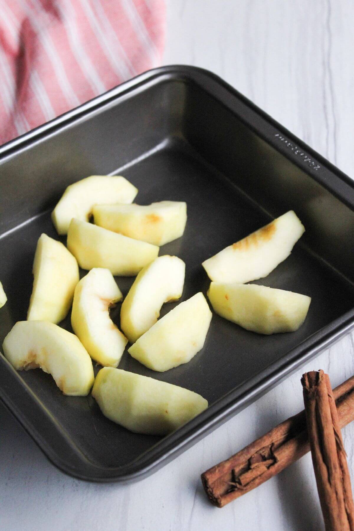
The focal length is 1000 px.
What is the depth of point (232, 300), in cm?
65.0
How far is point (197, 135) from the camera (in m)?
0.77
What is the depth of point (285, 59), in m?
0.87
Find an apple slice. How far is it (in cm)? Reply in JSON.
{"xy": [144, 402], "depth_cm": 59.3}
